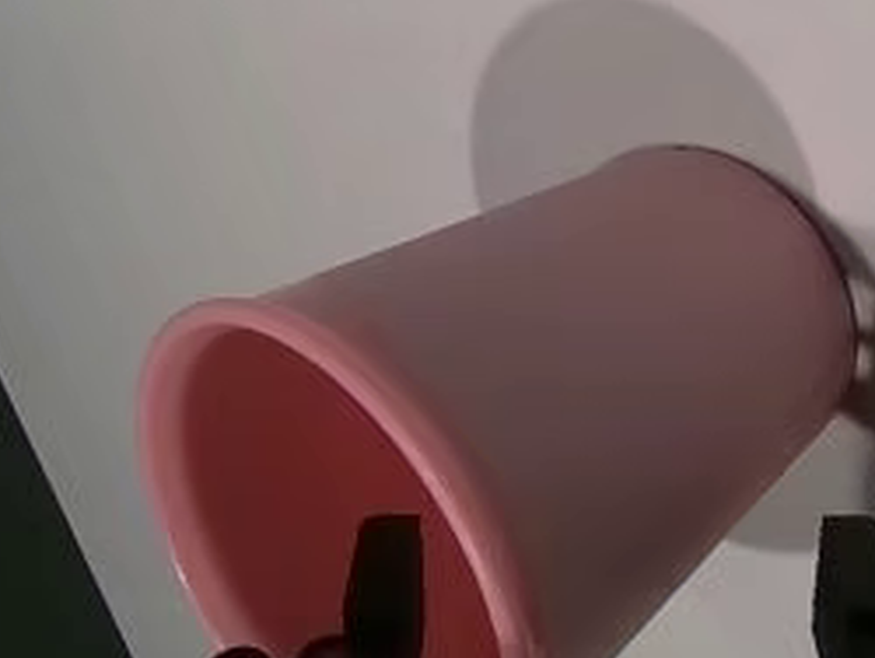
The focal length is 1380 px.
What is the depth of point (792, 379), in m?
0.184
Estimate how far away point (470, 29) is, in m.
0.233
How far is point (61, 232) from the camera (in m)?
0.359
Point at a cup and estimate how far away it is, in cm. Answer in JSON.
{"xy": [509, 425], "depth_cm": 14.4}
